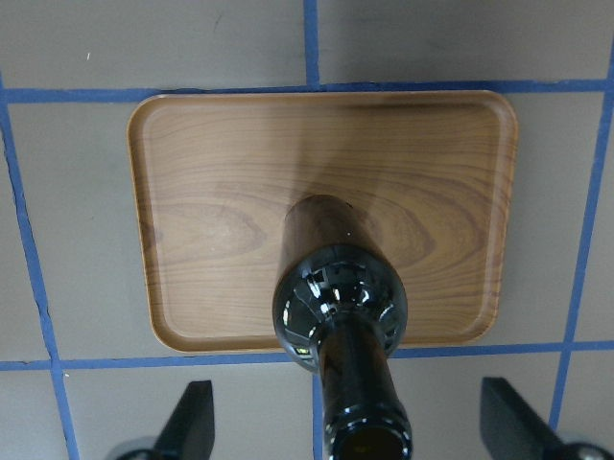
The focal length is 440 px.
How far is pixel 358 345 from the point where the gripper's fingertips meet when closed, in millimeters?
28

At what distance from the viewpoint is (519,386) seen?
0.443 meters

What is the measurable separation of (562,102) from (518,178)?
2.73 inches

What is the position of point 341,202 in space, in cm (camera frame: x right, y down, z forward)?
(2.6, -2.4, 36.3)

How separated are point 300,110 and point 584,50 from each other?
0.231 meters

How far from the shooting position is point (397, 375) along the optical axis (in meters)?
0.432

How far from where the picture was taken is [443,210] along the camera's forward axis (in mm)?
384

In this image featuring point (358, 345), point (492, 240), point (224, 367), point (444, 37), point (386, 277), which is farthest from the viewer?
point (224, 367)

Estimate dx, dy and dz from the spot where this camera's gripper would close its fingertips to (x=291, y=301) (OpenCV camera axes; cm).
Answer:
(-2.2, -2.2, 6.3)

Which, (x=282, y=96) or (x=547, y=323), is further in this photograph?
(x=547, y=323)

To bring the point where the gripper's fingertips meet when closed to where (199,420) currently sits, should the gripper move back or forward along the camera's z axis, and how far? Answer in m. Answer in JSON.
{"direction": "back", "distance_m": 0.030}

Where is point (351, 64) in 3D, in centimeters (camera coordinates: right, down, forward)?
(3.3, -13.1, 34.8)

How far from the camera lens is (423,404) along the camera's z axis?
17.48 inches

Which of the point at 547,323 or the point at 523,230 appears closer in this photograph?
the point at 523,230

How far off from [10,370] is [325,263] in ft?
1.184

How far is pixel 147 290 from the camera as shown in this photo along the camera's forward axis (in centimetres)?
38.5

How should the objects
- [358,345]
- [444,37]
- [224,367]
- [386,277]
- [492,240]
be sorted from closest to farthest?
[358,345], [386,277], [444,37], [492,240], [224,367]

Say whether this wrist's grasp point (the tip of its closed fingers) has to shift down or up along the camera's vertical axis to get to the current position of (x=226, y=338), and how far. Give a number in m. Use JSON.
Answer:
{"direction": "down", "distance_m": 0.042}

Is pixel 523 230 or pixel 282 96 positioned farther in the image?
pixel 523 230

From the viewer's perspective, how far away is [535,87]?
1.180 ft

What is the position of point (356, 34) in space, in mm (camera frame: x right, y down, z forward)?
(36, -152, 342)

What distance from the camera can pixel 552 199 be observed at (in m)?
0.388

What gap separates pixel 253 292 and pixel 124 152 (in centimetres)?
16.0

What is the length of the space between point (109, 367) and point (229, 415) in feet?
0.403

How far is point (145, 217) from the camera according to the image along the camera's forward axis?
373mm

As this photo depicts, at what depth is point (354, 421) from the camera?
0.482 ft

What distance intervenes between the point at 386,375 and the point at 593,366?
0.377 metres
